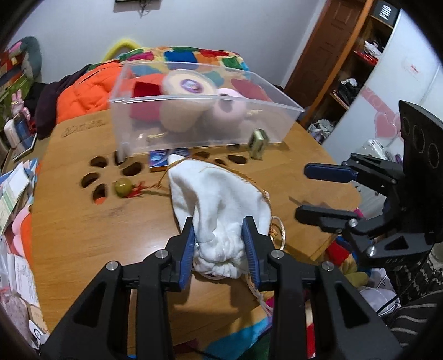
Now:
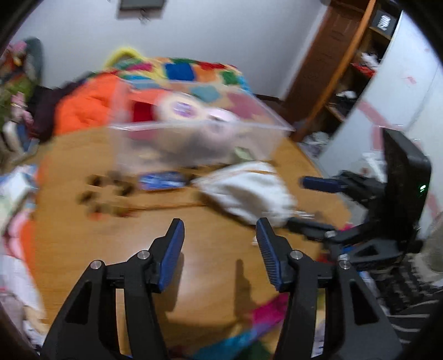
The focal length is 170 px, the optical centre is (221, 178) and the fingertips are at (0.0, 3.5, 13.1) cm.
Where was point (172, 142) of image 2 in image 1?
[179, 119]
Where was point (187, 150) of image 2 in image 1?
[196, 130]
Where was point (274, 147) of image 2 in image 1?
[285, 129]
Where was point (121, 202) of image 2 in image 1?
[126, 182]
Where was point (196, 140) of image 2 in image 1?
[204, 118]
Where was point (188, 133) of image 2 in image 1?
[196, 109]
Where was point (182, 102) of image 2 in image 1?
[188, 79]
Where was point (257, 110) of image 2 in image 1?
[266, 90]
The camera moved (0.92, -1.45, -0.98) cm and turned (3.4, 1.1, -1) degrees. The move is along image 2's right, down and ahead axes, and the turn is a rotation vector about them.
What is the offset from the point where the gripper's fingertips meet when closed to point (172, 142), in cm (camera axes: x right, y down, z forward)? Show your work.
Same point in image 1: (179, 119)
Lens distortion: too large to triangulate
Estimated depth ~ 18.2 cm
Right of the camera ~ -5.6 cm
Down from the camera ~ -4.1 cm
From the fingertips = (right, down, depth) - fingertips = (-5.6, -4.1, 18.2) - (0.0, 3.5, 13.1) = (-5.6, -7.6, 5.1) cm
Is that point where the fingertips would close? no
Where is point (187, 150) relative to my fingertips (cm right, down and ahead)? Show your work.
Same point in image 1: (196, 130)
Lens distortion: too large to triangulate
Estimated depth ~ 20.4 cm
Right of the camera = (x - centre x) * depth / focal length = (187 - 221) * 20.4 / 170 = -4.1 cm
Down from the camera = (y - centre y) * depth / focal length = (150 - 178) * 20.4 / 170 = -3.4 cm
From the fingertips = (right, down, depth) - fingertips = (-4.1, -3.4, 20.4) - (0.0, 3.5, 13.1) = (-4.1, -6.9, 7.3) cm
Is that point where the fingertips would close? no
